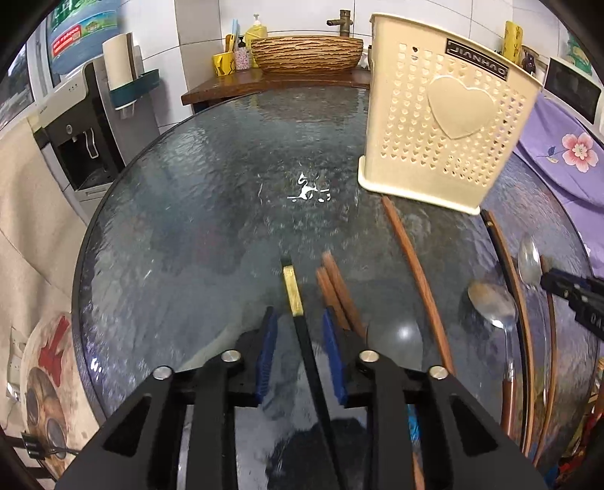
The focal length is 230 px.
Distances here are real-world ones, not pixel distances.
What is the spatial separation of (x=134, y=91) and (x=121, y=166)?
9.64 inches

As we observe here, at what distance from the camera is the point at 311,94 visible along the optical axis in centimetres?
41.8

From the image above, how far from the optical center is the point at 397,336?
0.125 meters

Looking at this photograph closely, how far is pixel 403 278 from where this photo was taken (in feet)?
0.489

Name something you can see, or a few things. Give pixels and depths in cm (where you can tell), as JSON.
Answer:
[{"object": "cream holder", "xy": [446, 128], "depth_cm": 13.2}, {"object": "black chopstick", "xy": [302, 332], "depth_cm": 12.8}, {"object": "glass counter", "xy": [211, 211]}]

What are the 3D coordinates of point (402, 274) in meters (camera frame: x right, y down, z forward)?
(0.070, 0.015, 0.151)

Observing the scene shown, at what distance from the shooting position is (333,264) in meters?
0.156

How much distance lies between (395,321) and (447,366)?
0.152ft

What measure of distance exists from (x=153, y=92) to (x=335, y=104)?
2.264 ft

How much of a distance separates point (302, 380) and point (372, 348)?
4.3cm

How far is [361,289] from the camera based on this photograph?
0.475ft

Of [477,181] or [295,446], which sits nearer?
[295,446]

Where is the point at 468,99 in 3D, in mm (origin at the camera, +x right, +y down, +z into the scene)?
(120, -111, 105)

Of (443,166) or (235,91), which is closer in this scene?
(443,166)

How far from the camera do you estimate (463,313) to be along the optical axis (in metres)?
0.130

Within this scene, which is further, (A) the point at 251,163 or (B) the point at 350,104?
(B) the point at 350,104

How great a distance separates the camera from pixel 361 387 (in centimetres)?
6.6

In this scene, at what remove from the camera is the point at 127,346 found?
0.117 meters
